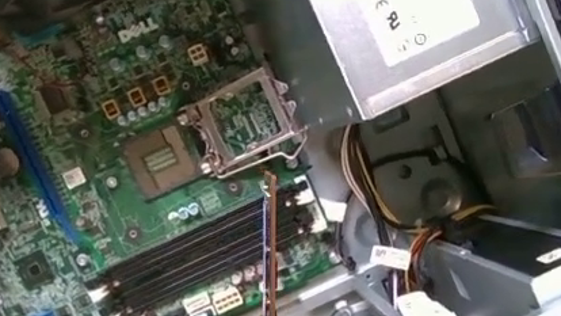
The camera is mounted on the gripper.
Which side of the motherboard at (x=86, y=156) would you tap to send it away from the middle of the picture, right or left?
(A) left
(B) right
(B)
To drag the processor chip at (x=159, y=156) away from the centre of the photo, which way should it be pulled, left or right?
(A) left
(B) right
(A)
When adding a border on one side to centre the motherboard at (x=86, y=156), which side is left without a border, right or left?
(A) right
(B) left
(A)
